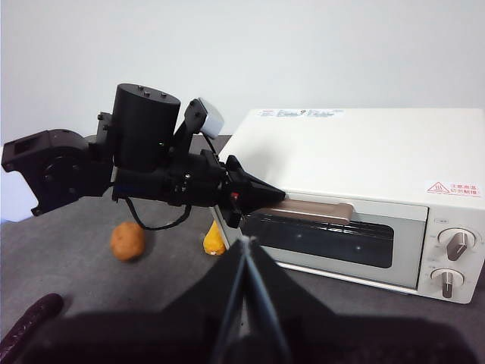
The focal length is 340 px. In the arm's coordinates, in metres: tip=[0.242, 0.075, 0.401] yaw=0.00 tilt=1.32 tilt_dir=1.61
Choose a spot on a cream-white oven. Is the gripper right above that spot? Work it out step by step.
Cream-white oven: pixel (383, 208)
Spot straight below the gripper: below the picture
Offset right in the picture ≈ 0.130 m
Offset up in the picture ≈ 0.212 m
Picture right, in the arm's axes = (cos(yaw), sin(yaw)) = (cos(0.00), sin(0.00)) = (1.000, 0.000)
Picture up, in the arm's axes = (-sin(yaw), cos(yaw)) = (0.000, 1.000)
Move = offset right * picture right + offset up * picture up = 0.130 * (1.000, 0.000) + 0.212 * (0.000, 1.000) = (0.130, 0.212) m
Target = tip + move = (0.242, 0.075) + (0.130, 0.212) = (0.372, 0.287) m
Length of the move = sqrt(0.130^2 + 0.212^2) = 0.249 m
Lined up (within 0.02 m)? 0.249 >= 0.02, so no
